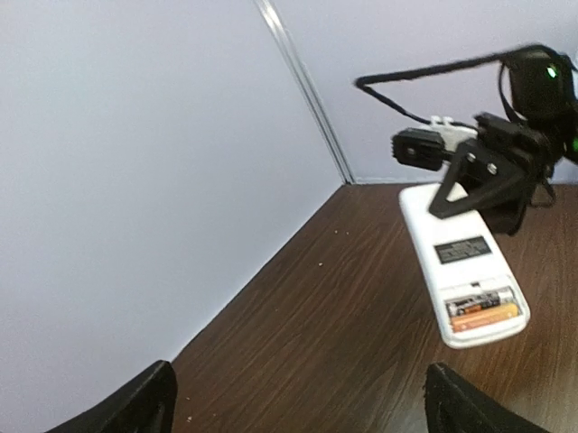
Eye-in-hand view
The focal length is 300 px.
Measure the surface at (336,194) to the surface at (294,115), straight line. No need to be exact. 27 cm
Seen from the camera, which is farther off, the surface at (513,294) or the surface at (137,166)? the surface at (137,166)
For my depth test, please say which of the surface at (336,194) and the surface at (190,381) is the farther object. the surface at (336,194)
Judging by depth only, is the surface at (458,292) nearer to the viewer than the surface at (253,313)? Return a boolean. true
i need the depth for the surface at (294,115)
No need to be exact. 84 cm
